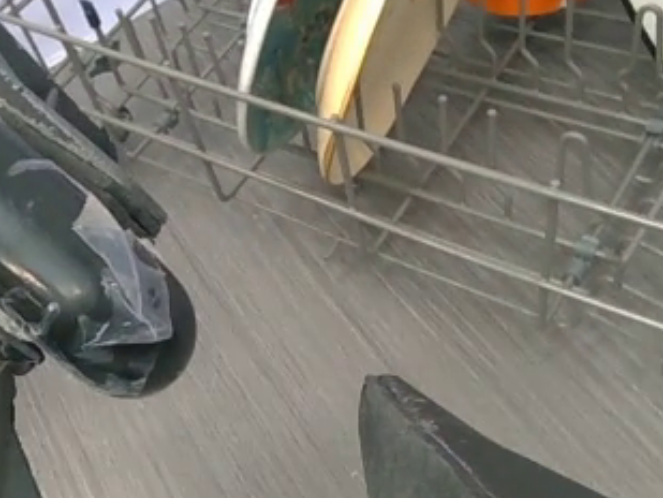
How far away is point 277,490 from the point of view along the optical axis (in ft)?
1.584

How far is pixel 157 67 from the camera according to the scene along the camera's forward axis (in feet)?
1.500

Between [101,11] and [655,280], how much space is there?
54.1 cm

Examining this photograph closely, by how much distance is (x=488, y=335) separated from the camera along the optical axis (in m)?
0.519

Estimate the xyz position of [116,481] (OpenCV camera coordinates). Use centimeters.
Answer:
(-13.2, 14.4, 49.9)

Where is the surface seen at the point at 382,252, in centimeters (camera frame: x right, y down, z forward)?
(3.2, 0.3, 56.2)

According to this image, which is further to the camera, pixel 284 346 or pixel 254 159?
pixel 254 159

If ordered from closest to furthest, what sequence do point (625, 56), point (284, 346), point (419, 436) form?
point (419, 436) → point (284, 346) → point (625, 56)

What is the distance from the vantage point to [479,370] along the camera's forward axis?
0.507 metres

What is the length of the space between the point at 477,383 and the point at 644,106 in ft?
0.702

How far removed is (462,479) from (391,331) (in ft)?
1.430

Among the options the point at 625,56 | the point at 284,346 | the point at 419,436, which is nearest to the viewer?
the point at 419,436

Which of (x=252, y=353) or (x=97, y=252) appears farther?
(x=252, y=353)

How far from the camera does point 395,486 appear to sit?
12.1cm

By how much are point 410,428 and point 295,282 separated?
45.0cm

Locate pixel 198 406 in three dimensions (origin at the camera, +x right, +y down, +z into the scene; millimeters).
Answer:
(-84, 99, 520)

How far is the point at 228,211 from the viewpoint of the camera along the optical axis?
60.6 centimetres

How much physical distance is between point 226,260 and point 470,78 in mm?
207

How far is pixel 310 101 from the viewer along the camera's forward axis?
578 millimetres

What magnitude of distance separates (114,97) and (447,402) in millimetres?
352

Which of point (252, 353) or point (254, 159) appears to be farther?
point (254, 159)

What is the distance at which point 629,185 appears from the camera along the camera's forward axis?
1.759 feet

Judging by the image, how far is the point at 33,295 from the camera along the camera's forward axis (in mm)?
123
